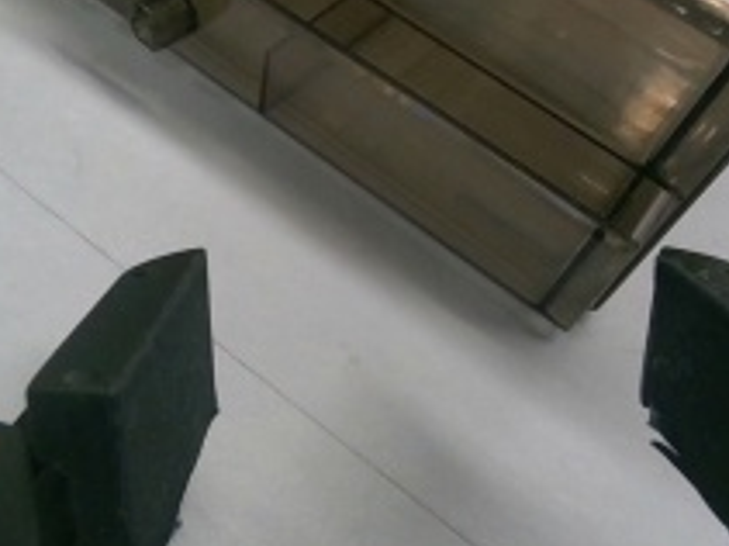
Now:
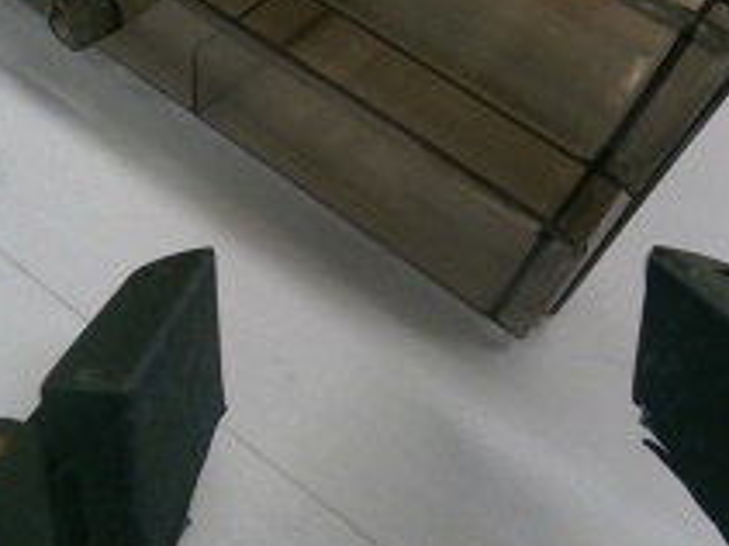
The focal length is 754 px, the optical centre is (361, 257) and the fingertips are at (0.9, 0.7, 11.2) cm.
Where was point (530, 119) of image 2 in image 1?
[584, 124]
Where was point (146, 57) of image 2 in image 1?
[213, 57]
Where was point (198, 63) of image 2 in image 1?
[270, 65]
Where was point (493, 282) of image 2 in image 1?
[543, 276]
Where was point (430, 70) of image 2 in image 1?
[486, 74]
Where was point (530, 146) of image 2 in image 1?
[583, 149]
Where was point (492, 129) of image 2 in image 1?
[546, 133]
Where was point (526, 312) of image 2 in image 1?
[573, 306]
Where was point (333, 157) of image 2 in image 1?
[391, 154]
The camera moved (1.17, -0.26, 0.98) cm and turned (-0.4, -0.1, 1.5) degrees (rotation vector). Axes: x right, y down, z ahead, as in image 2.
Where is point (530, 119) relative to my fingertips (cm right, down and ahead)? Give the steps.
Same point in image 1: (584, 124)
Lens distortion: small
Without the rotation = (584, 124) rotated by (0.4, 0.1, -1.5) degrees = (582, 113)
Parallax in x = 582 − 530 = 52 px
Pixels from centre = 582 − 361 = 221 px
Depth = (focal length × move right − pixels from centre × move ahead) / parallax = (754 × 1.17 − 221 × 0.98) / 52 = (882.18 − 216.58) / 52 = 665.6 / 52 = 12.8 cm
Right of the camera = (x − centre x) × depth / focal length = (530 − 361) × 12.8 / 754 = 2.9 cm
Down from the camera = (y − centre y) × depth / focal length = (119 − 257) × 12.8 / 754 = -2.3 cm
Offset = (right, down, depth) − fingertips = (2.9, -2.3, 12.8) − (0.9, 0.7, 11.2) = (2.0, -3.0, 1.6) cm
Between the fingers? no
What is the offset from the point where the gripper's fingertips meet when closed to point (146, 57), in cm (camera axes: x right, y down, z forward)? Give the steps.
Same point in image 1: (213, 57)
Lens distortion: small
Without the rotation = (213, 57) rotated by (0.4, 0.1, -1.5) degrees = (209, 55)
Parallax in x = 209 − 146 = 63 px
Pixels from centre = 209 − 361 = -152 px
Depth = (focal length × move right − pixels from centre × move ahead) / parallax = (754 × 1.17 − (-152) × 0.98) / 63 = (882.18 − (-148.96)) / 63 = 1031.14 / 63 = 16.4 cm
Right of the camera = (x − centre x) × depth / focal length = (146 − 361) × 16.4 / 754 = -4.7 cm
Down from the camera = (y − centre y) × depth / focal length = (57 − 257) × 16.4 / 754 = -4.4 cm
Offset = (right, down, depth) − fingertips = (-4.7, -4.4, 16.4) − (0.9, 0.7, 11.2) = (-5.6, -5.1, 5.2) cm
Between the fingers? no
